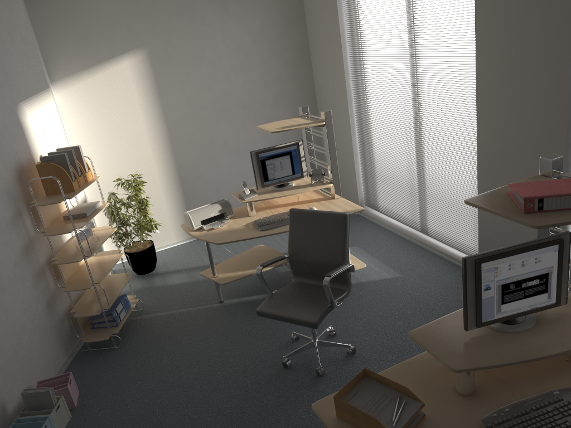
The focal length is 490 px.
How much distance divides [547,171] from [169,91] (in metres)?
4.30

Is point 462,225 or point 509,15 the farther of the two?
point 462,225

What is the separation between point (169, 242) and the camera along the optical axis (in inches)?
241

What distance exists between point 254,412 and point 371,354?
962 mm

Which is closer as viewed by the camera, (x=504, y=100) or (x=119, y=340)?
(x=504, y=100)

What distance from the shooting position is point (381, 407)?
6.87 ft

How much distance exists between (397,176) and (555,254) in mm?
3121

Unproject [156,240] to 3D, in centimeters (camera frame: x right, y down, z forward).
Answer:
(-157, 32, 605)

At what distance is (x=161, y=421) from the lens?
132 inches

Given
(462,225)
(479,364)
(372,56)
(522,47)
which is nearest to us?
(479,364)

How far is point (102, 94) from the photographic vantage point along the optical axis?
17.5 feet

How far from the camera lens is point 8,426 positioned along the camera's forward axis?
3.38m

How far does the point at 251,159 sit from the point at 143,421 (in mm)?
2346

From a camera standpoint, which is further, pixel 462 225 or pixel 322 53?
pixel 322 53

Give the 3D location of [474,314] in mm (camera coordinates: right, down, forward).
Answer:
(858, 453, 2240)

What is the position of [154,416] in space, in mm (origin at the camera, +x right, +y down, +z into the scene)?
(-902, 1395, 3412)

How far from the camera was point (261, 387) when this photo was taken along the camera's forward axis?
352 cm

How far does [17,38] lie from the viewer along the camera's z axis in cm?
404

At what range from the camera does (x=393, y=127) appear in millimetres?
5105

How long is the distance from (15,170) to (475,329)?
135 inches

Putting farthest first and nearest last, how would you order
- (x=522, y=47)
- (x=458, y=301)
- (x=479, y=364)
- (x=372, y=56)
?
1. (x=372, y=56)
2. (x=458, y=301)
3. (x=522, y=47)
4. (x=479, y=364)

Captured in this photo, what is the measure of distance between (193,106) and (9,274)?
2915mm

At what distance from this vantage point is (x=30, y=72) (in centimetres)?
416
